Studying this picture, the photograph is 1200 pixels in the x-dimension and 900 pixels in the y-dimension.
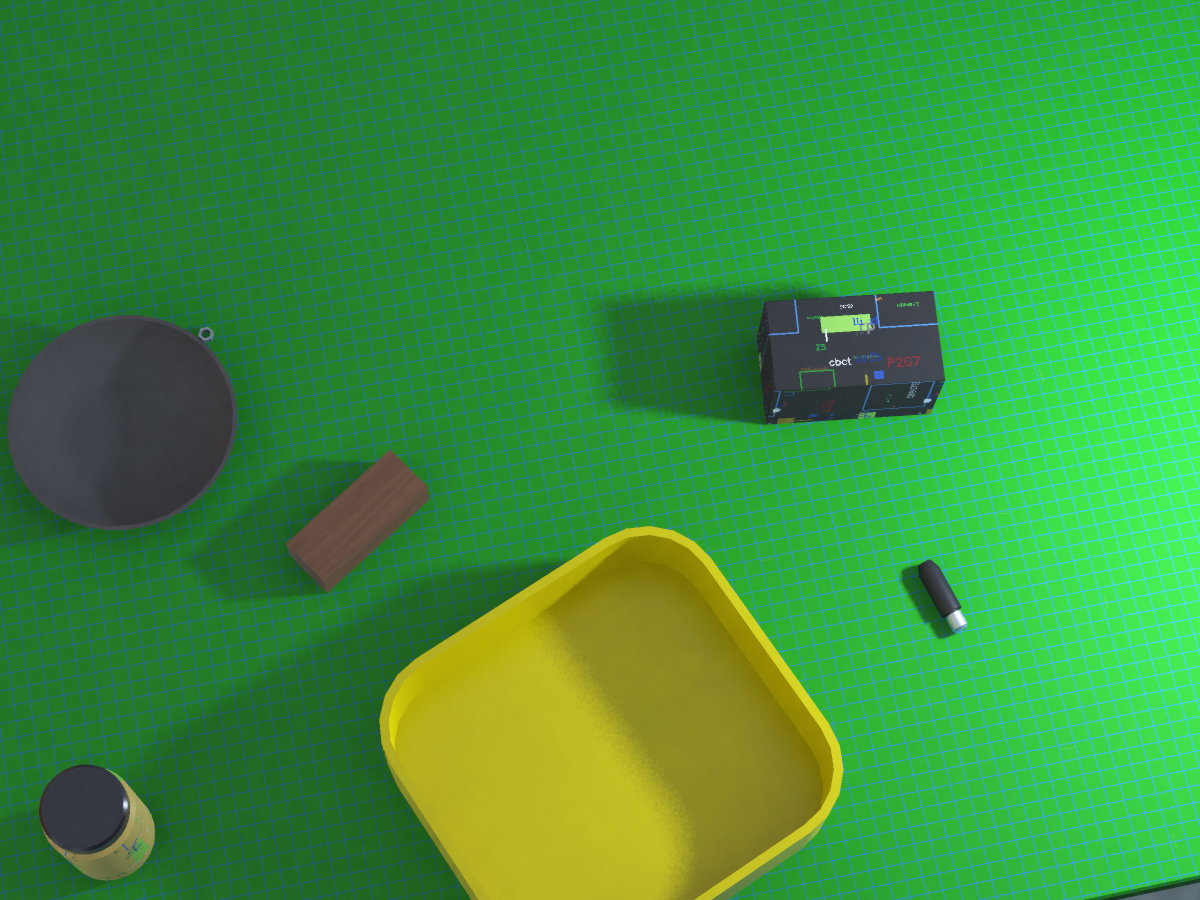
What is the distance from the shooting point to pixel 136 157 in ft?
5.861

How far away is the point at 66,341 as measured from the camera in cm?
170.3

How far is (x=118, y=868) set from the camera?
62.18 inches

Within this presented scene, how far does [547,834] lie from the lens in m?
1.627

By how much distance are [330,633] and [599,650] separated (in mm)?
186

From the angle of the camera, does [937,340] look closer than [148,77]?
Yes

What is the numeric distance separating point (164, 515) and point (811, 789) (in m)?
0.480

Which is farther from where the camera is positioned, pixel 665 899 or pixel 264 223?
pixel 264 223

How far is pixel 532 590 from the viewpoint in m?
1.616

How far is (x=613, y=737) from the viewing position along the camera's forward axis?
165.0 centimetres

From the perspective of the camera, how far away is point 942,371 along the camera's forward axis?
1669 millimetres

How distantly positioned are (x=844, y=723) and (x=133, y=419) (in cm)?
54.2

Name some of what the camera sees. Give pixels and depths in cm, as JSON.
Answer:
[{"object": "block", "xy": [358, 521], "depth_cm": 166.8}, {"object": "plug", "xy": [942, 595], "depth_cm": 167.4}]

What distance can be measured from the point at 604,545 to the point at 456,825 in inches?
8.37

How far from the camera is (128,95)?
1.803m

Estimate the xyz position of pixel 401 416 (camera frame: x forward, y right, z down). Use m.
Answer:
(1.725, -0.141, -0.024)

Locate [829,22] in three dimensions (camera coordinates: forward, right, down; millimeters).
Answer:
(1835, 174, -324)
